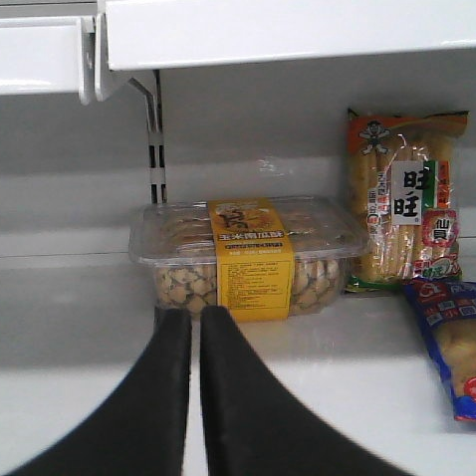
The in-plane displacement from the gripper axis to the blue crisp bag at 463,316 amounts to 24.4cm right and 16.8cm down.
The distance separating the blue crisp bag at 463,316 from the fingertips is 40.8cm.
